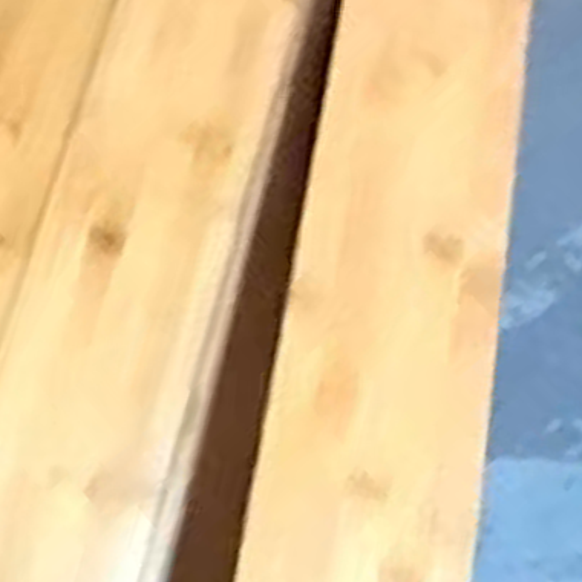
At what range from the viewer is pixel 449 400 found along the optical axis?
66.2 cm

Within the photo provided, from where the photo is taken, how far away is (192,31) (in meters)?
0.756

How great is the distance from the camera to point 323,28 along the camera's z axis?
771mm

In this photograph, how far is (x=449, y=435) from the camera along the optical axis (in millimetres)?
655

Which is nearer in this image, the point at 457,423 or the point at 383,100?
the point at 457,423

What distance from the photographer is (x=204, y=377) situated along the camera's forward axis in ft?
2.341

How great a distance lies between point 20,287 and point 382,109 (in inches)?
9.40

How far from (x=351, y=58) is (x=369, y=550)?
293mm

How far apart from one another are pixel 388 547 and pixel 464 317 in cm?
13.2

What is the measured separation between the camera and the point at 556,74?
168.8 cm

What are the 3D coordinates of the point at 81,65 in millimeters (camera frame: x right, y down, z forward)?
(-130, -141, 741)

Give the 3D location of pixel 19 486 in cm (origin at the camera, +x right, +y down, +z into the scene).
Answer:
(-15.1, 10.9, 67.8)

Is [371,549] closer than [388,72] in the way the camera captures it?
Yes

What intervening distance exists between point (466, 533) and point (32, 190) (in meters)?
0.312

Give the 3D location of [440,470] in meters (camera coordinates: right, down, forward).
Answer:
(0.076, 0.091, 0.648)

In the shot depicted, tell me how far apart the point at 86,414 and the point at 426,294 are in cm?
20.2

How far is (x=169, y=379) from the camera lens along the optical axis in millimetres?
707

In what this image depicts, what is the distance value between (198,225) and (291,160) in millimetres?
74

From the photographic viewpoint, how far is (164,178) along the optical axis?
0.732m

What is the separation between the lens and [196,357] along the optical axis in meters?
0.716
